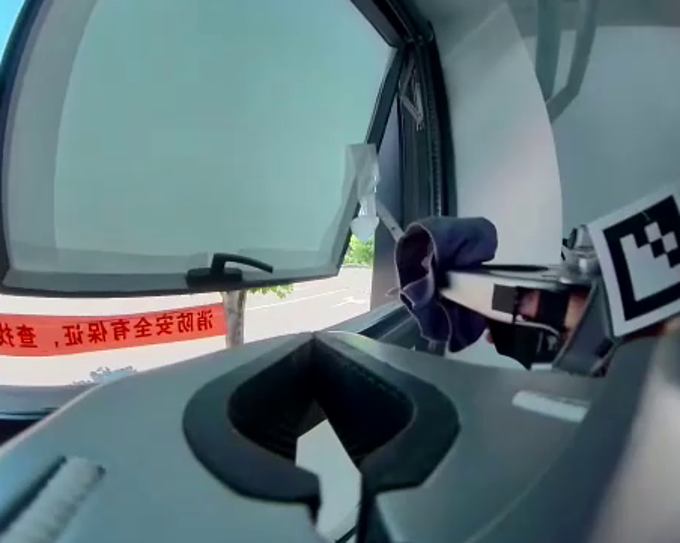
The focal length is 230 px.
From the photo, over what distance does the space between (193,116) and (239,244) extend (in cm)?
27.8

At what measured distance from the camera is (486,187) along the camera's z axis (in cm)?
48.9

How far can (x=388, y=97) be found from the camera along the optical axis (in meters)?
0.56

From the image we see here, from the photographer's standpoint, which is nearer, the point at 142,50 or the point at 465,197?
the point at 142,50

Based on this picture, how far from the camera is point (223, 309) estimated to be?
12.050 feet

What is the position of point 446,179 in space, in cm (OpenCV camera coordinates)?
(28.2, -22.8, 53.6)

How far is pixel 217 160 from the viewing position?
346 mm

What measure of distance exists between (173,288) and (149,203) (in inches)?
6.37

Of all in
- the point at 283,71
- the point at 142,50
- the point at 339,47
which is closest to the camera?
the point at 142,50

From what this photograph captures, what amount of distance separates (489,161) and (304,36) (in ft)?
1.75

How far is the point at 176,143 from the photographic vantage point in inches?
10.99

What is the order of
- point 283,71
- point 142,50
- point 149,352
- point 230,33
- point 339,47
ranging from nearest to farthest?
1. point 142,50
2. point 230,33
3. point 283,71
4. point 339,47
5. point 149,352

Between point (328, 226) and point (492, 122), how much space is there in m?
0.54

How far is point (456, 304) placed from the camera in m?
0.19

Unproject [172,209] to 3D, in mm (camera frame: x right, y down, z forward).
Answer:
(-296, -98, 328)

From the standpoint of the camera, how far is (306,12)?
0.29 m

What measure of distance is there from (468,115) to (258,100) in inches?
21.30

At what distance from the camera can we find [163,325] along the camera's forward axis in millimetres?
3144

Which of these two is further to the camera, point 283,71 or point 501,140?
point 501,140

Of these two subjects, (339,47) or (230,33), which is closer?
(230,33)

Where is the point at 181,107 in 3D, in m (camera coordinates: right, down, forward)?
(-0.258, -0.257, 0.253)

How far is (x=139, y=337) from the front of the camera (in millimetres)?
2857

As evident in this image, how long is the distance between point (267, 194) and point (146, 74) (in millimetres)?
326
